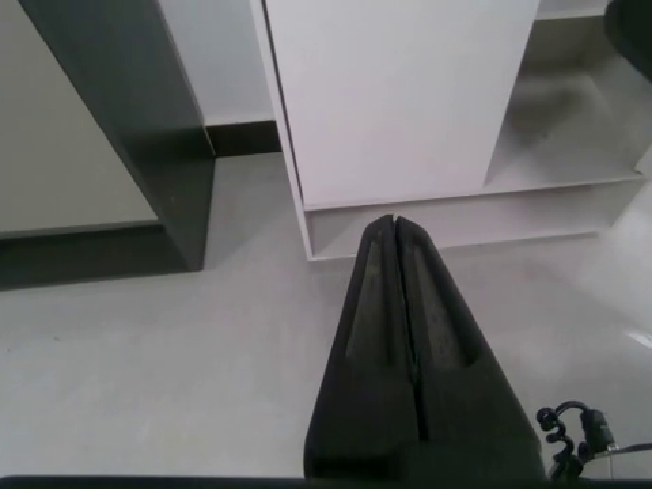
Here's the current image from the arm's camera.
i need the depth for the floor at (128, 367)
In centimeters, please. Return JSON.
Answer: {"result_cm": 60.3}
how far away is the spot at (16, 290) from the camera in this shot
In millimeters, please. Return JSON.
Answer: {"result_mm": 682}
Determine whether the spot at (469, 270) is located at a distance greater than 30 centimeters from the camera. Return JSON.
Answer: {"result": true}
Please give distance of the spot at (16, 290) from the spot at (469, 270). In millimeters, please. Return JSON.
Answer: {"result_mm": 668}
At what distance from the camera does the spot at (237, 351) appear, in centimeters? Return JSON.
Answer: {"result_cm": 60.2}
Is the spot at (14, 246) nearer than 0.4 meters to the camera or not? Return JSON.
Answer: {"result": false}
